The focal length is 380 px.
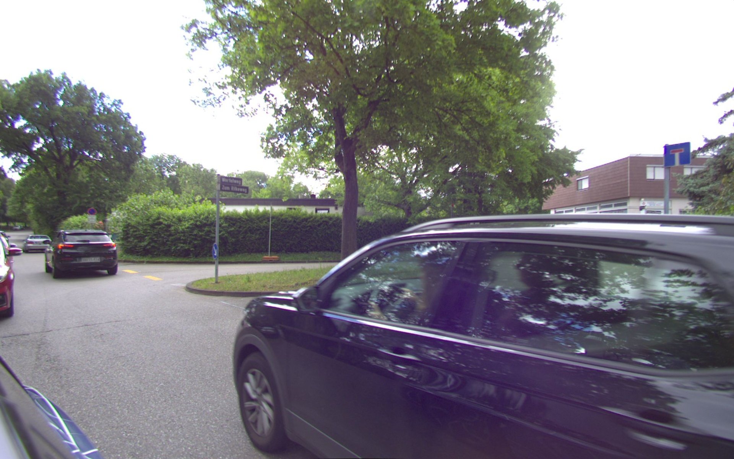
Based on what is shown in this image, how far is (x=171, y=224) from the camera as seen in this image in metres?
20.3

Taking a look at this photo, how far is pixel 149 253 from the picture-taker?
2072 cm

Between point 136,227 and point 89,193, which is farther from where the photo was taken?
point 89,193

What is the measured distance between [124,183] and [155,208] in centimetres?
3154

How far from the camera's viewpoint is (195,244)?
2018 centimetres

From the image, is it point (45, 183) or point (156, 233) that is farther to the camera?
point (45, 183)

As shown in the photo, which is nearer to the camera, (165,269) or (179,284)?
(179,284)

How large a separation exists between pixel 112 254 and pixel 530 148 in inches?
918

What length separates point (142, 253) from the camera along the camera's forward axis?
812 inches

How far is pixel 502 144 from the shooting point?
13.0 meters

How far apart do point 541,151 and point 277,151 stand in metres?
17.0

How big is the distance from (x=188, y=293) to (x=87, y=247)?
5.37 meters

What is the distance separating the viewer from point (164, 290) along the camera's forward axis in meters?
9.91

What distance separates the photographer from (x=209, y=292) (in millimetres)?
9176

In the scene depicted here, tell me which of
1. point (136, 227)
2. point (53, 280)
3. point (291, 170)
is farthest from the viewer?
point (291, 170)

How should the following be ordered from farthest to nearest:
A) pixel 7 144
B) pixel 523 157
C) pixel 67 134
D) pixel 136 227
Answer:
1. pixel 67 134
2. pixel 7 144
3. pixel 523 157
4. pixel 136 227

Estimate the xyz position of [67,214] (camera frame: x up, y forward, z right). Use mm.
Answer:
(1448, 40516, -31186)

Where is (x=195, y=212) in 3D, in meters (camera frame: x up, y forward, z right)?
(0.82, 20.36, -8.84)

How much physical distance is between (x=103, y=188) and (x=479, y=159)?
4333 centimetres

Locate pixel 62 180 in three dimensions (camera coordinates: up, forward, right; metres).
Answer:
(5.39, 44.23, -34.65)

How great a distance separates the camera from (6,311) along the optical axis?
6780 millimetres

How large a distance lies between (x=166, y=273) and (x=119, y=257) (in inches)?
80.0

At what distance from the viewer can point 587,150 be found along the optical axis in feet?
92.8
